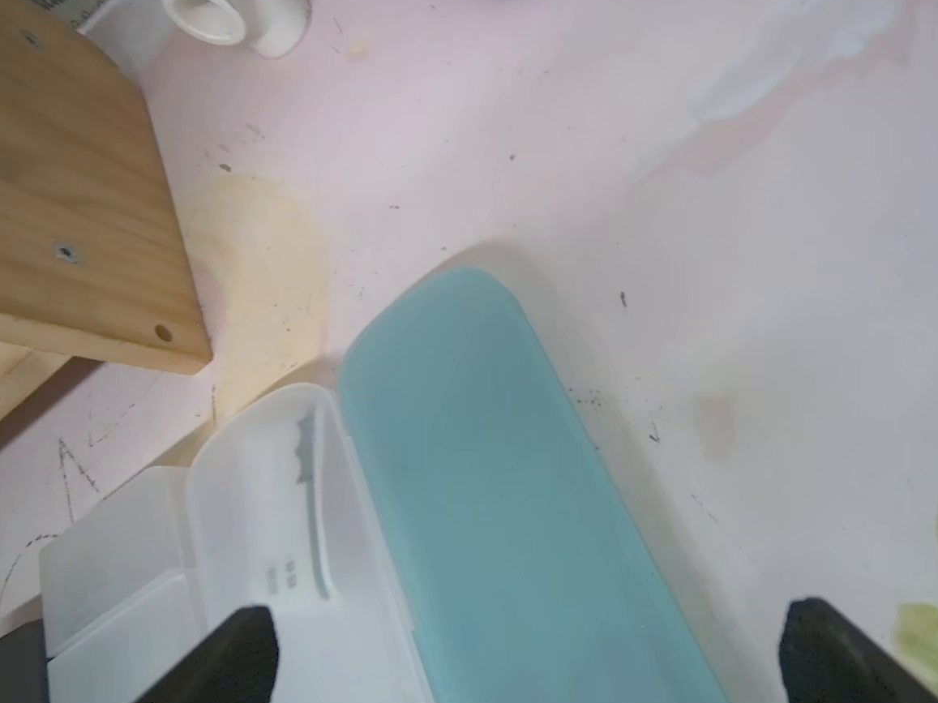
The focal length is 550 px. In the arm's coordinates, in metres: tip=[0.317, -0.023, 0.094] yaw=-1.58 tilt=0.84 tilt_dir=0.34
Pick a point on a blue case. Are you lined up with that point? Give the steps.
Blue case: pixel (582, 702)
Where the gripper would land, going straight down: (612, 585)
Error right in the image ≈ -0.010 m
Error up in the image ≈ -0.029 m
Image right, in the arm's axes = (cos(yaw), sin(yaw)) = (cos(-1.58), sin(-1.58)) = (-0.009, -1.000)
Image up, in the arm's axes = (-sin(yaw), cos(yaw)) = (1.000, -0.009)
Move = error right × image right + error up × image up = -0.010 × (-0.009, -1.000) + (-0.029) × (1.000, -0.009) = (-0.029, 0.010) m
New position = tip + move = (0.317, -0.023) + (-0.029, 0.010) = (0.288, -0.013) m
Distance to move = √((-0.029)² + 0.010²) = 0.031 m
Lined up (within 0.02 m)? 0.031 ≥ 0.02, so no
